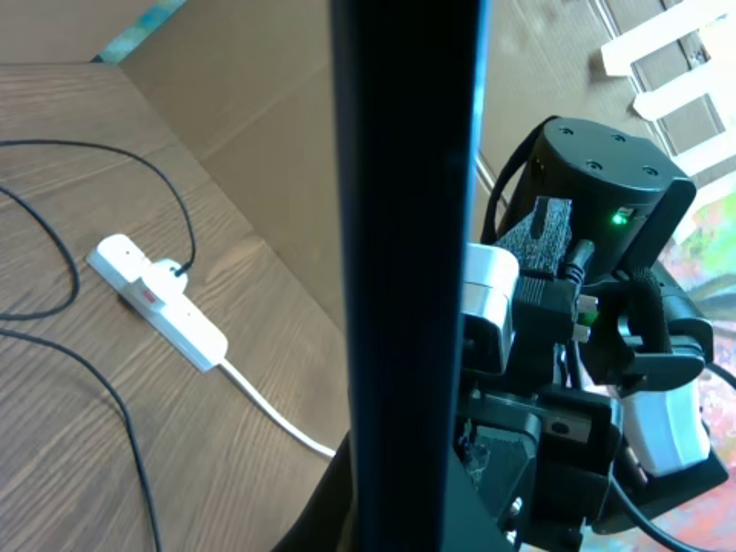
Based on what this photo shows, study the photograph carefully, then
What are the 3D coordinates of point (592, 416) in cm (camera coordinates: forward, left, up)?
(17.3, -8.1, -5.0)

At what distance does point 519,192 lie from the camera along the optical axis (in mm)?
217

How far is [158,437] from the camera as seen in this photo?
1.844ft

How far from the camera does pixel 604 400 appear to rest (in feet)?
0.567

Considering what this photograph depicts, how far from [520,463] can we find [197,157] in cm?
94.1

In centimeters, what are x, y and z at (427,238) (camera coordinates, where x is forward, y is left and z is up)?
(4.6, -0.6, 0.3)

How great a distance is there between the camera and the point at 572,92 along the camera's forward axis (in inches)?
34.25

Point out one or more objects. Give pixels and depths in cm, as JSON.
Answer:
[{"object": "socket", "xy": [157, 292], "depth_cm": 60.9}, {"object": "cardboard wall", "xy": [295, 108], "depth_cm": 92.5}, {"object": "dark bar", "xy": [410, 262], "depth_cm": 4.7}]

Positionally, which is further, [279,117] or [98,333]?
[279,117]

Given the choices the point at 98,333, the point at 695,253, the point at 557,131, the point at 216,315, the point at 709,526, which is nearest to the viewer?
the point at 557,131

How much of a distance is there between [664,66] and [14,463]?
41.41 inches

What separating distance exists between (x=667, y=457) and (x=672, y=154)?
74.0 cm

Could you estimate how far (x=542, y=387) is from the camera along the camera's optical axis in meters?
0.179

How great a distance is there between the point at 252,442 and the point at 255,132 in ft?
1.844

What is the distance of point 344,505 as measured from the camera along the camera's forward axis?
64mm

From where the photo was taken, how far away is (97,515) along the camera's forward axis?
46.5cm

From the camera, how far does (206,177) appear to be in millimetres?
961

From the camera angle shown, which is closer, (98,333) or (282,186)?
(98,333)
